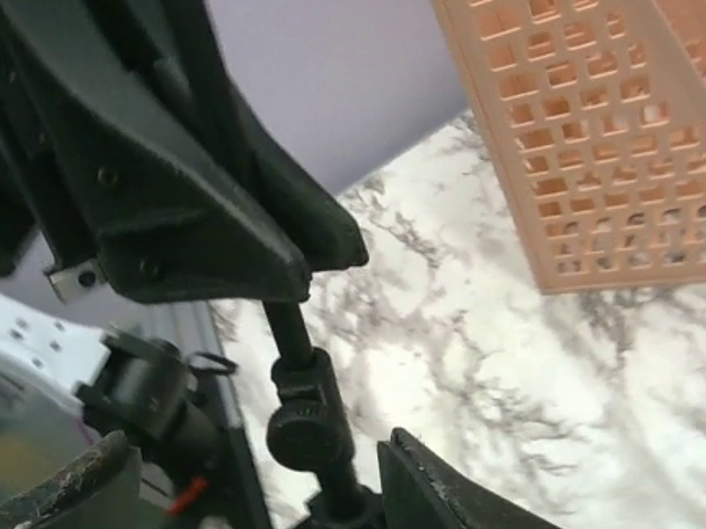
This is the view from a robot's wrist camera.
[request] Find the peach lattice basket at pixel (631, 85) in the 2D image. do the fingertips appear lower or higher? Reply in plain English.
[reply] The fingertips are lower in the 2D image.
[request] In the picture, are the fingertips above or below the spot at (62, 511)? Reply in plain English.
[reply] The fingertips appear above the spot at (62, 511) in the picture.
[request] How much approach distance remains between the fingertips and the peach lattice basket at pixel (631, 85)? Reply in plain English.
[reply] 25.8 cm more.
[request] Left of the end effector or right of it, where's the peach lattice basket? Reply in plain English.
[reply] Right.
